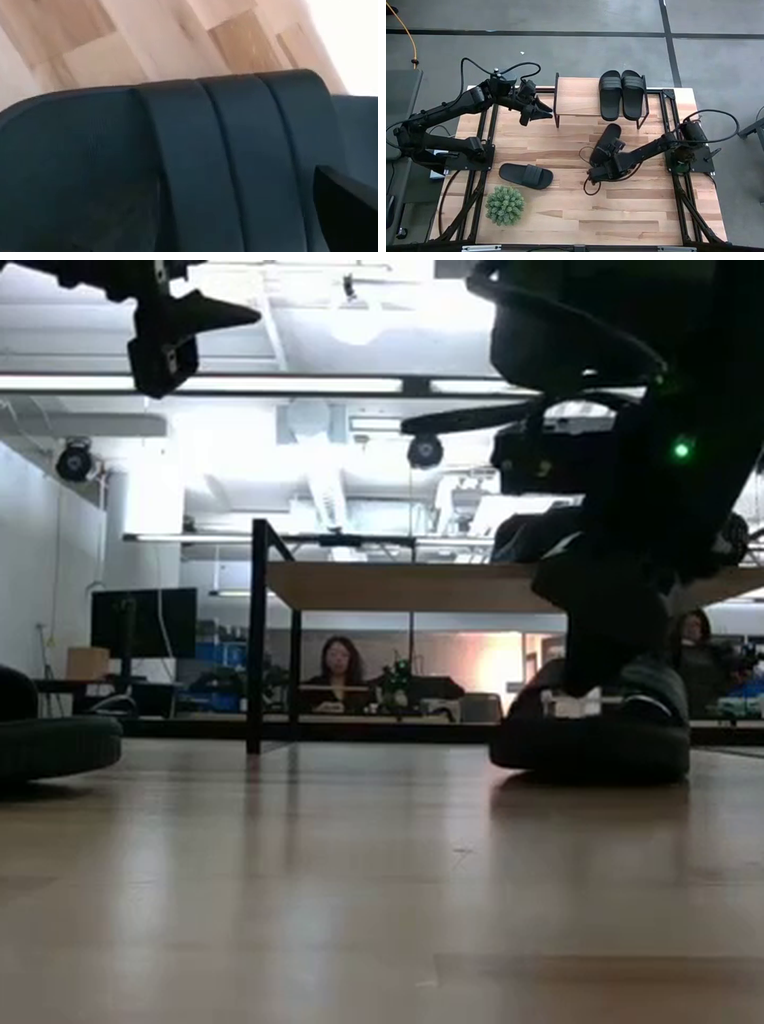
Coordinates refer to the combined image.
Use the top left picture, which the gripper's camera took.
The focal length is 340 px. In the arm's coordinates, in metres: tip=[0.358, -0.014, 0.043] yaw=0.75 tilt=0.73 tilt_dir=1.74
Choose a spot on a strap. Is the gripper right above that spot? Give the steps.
Strap: pixel (235, 173)
Spot straight below the gripper: (238, 179)
Error right in the picture ≈ -0.001 m
Error up in the picture ≈ 0.002 m
Picture right, in the arm's axes = (cos(yaw), sin(yaw)) = (cos(0.75), sin(0.75)) = (0.732, 0.682)
Picture up, in the arm's axes = (-sin(yaw), cos(yaw)) = (-0.682, 0.732)
Move = error right × picture right + error up × picture up = -0.001 × (0.732, 0.682) + 0.002 × (-0.682, 0.732) = (-0.002, 0.001) m
New position = tip + move = (0.358, -0.014) + (-0.002, 0.001) = (0.356, -0.013) m
Length of the move = √((-0.002)² + 0.001²) = 0.002 m
Lined up (within 0.02 m)? 0.002 < 0.02, so yes
